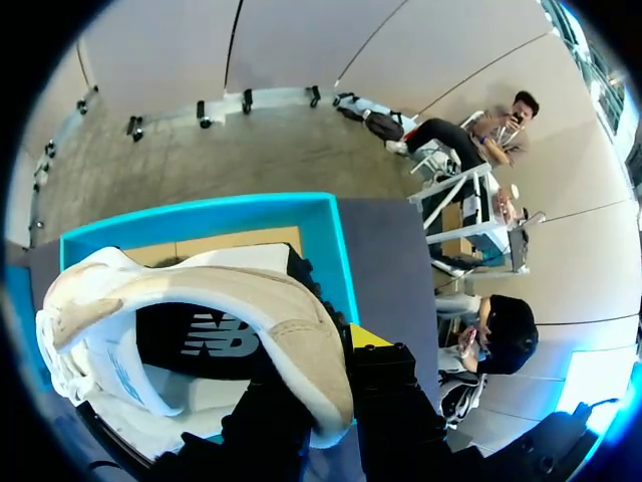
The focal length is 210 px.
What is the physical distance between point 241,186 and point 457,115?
1903mm

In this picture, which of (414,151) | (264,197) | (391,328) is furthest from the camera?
(414,151)

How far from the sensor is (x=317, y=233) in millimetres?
279

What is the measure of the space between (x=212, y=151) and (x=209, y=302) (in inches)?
50.31

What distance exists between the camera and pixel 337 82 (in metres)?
1.249

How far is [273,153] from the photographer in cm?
115.0

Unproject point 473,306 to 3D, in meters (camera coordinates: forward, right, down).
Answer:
(1.002, 0.806, 0.346)

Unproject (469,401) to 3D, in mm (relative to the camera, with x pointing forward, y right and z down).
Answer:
(727, 721, 823)

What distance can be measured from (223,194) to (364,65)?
1.278 m

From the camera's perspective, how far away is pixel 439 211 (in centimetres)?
118.2

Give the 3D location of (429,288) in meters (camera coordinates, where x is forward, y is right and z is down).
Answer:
(0.485, 0.237, 0.104)

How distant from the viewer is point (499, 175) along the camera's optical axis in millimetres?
1225

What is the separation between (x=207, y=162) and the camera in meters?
0.971

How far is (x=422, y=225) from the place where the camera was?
1.647 feet

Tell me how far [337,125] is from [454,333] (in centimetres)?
201.3

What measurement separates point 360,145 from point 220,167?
3.310 ft

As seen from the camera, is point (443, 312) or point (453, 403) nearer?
point (453, 403)

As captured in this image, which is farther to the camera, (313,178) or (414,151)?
(414,151)

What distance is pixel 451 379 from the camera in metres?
0.930

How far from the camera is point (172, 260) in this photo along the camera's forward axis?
258 millimetres

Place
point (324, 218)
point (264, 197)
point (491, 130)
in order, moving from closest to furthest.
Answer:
point (264, 197) → point (324, 218) → point (491, 130)

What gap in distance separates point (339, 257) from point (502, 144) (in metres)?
1.737

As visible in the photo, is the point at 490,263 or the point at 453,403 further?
the point at 490,263
